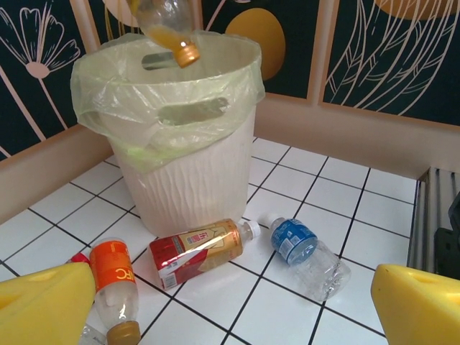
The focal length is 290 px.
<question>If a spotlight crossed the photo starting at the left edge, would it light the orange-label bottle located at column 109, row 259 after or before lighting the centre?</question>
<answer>before</answer>
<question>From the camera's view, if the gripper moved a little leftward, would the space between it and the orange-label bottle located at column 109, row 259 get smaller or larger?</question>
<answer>smaller</answer>
